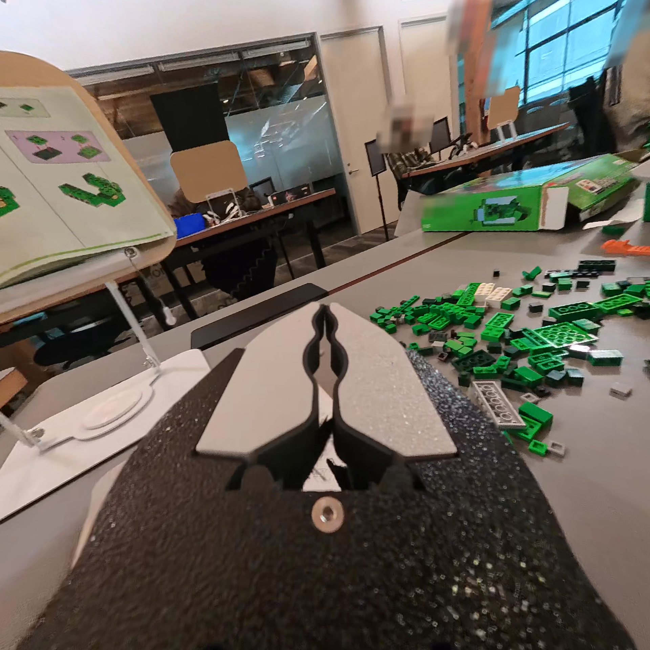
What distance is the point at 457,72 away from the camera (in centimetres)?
416.6

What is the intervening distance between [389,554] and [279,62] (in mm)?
4558

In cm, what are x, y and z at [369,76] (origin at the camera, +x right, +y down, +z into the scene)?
(60.7, -337.0, 369.1)

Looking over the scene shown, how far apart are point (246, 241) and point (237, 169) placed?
1.238 ft

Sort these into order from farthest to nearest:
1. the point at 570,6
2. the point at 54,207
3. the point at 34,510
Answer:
the point at 570,6 → the point at 54,207 → the point at 34,510

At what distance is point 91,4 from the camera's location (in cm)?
246.8

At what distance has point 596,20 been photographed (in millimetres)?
3894

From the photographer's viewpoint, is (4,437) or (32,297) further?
(4,437)

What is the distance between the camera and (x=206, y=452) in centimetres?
6.4

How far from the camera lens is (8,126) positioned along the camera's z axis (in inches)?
10.27

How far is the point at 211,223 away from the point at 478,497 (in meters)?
2.027

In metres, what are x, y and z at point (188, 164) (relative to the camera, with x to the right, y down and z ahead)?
(-0.683, -0.802, 1.365)

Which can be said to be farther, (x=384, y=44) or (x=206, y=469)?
(x=384, y=44)

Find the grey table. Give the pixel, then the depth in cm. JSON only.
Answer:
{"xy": [580, 492], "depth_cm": 14.3}

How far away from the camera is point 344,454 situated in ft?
0.246

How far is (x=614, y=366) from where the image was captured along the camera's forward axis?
20.3 centimetres

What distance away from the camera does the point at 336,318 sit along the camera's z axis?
11.3 centimetres

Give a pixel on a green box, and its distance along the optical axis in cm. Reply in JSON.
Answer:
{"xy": [527, 204], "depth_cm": 47.1}

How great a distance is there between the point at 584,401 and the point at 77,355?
92.07 inches
